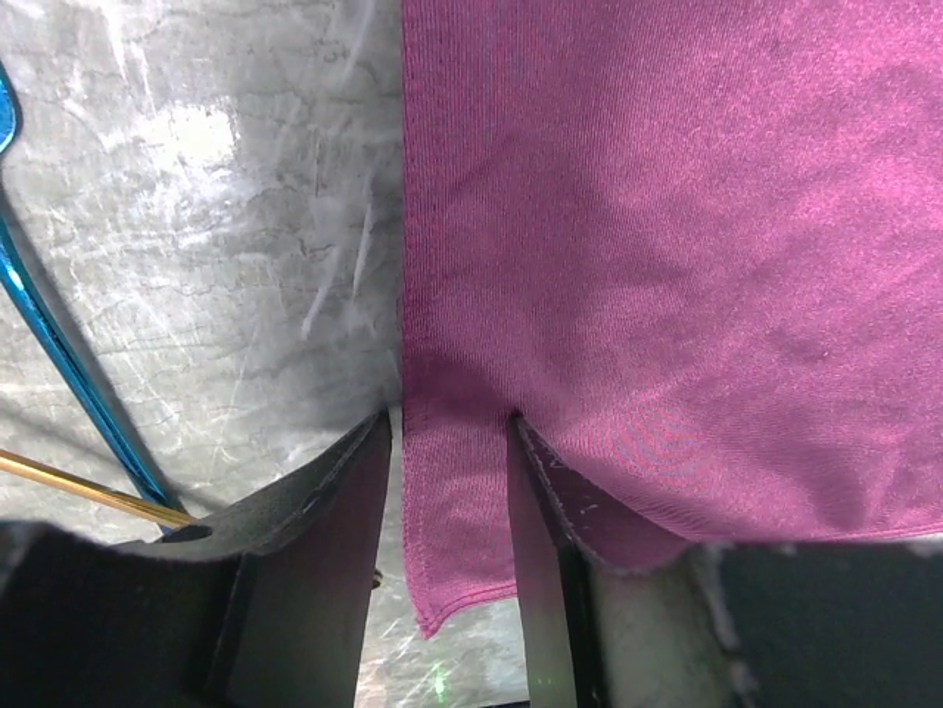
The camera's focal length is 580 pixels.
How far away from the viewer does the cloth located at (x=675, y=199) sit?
Around 12.1 centimetres.

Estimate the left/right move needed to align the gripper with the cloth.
4.9 centimetres right, roughly.

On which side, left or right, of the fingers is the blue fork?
Easy: left.

